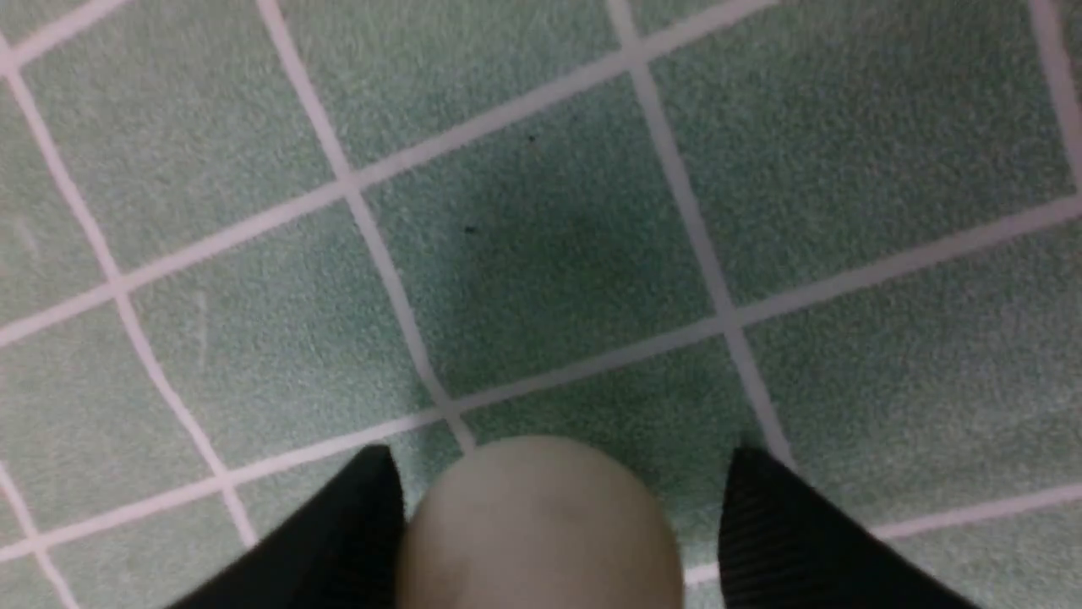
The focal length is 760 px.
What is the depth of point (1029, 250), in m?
0.10
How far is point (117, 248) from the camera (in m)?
0.14
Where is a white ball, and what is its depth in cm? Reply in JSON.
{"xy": [538, 534], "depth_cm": 9.3}
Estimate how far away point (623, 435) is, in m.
0.12
